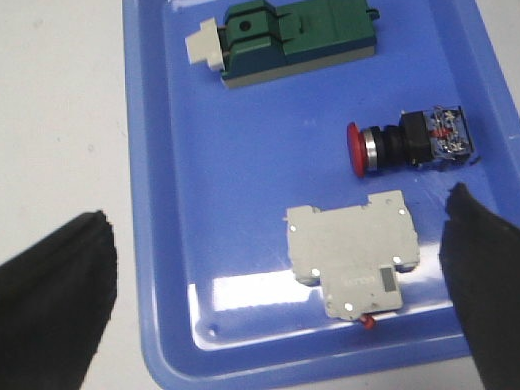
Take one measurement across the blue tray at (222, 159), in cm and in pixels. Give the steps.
Real size ≈ 26.1 cm
Edge pixels: (132, 178), (516, 114)
Size in pixels = sqrt((516 - 132)^2 + (178 - 114)^2) = 389 px
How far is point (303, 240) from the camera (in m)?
0.300
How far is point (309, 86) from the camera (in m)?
0.377
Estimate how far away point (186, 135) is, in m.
0.382
